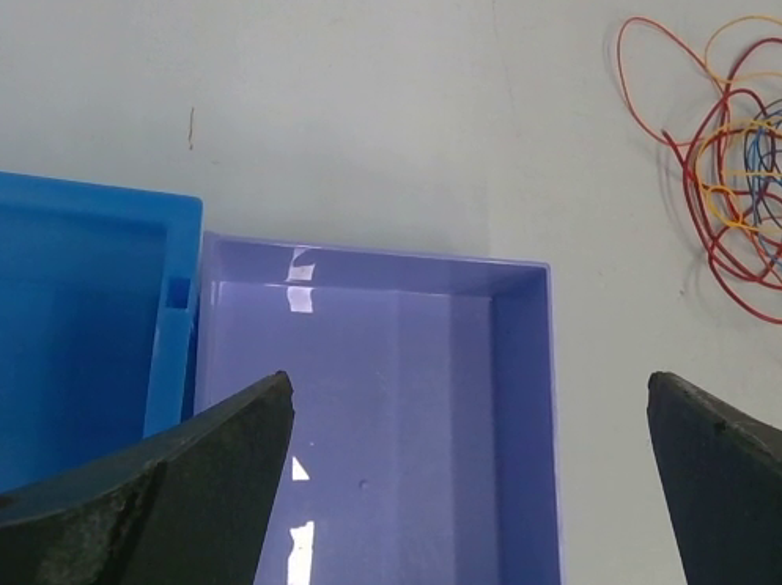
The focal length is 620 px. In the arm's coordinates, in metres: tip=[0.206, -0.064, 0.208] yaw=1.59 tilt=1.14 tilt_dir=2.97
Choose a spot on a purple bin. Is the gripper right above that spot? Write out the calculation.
Purple bin: at (411, 560)
Spot straight below the gripper: (334, 422)
Gap right in the image ≈ 0.045 m
Gap up in the image ≈ -0.073 m
Image right, in the arm's axes = (cos(yaw), sin(yaw)) = (cos(1.59), sin(1.59)) = (-0.019, 1.000)
Image up, in the arm's axes = (-sin(yaw), cos(yaw)) = (-1.000, -0.019)
Move = gap right × image right + gap up × image up = 0.045 × (-0.019, 1.000) + (-0.073) × (-1.000, -0.019) = (0.072, 0.046) m
Goal = tip + move = (0.206, -0.064) + (0.072, 0.046) = (0.278, -0.018) m
Length of the move = √(0.072² + 0.046²) = 0.085 m
Lined up (within 0.02 m)? 0.085 ≥ 0.02, so no
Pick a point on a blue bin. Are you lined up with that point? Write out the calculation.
Blue bin: at (79, 269)
Spot straight below the gripper: (334, 422)
Gap right in the image ≈ -0.119 m
Gap up in the image ≈ 0.062 m
Image right, in the arm's axes = (cos(yaw), sin(yaw)) = (cos(1.59), sin(1.59)) = (-0.019, 1.000)
Image up, in the arm's axes = (-sin(yaw), cos(yaw)) = (-1.000, -0.019)
Move = gap right × image right + gap up × image up = -0.119 × (-0.019, 1.000) + 0.062 × (-1.000, -0.019) = (-0.060, -0.120) m
Goal = tip + move = (0.206, -0.064) + (-0.060, -0.120) = (0.146, -0.184) m
Length of the move = √((-0.060)² + (-0.120)²) = 0.134 m
Lined up (within 0.02 m)? 0.134 ≥ 0.02, so no
